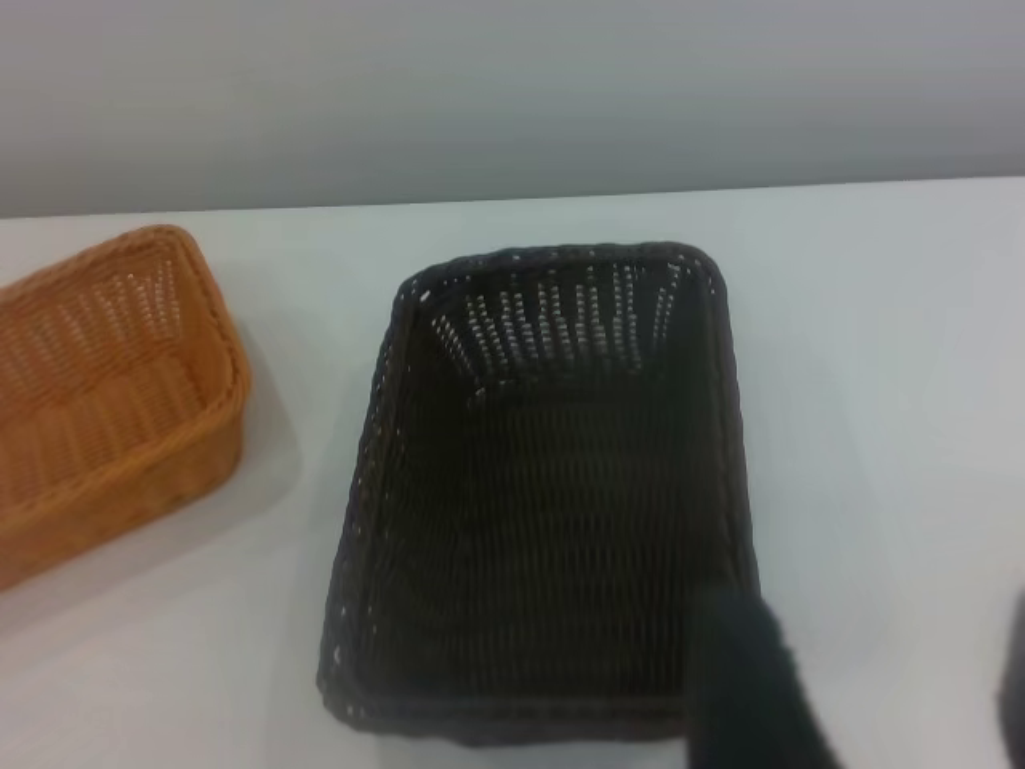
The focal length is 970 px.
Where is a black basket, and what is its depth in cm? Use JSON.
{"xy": [551, 499], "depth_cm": 55.4}
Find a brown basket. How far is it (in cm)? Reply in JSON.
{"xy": [106, 385], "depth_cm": 66.4}
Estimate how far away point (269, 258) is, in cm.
74.2
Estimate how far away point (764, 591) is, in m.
0.515
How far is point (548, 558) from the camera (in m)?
0.530
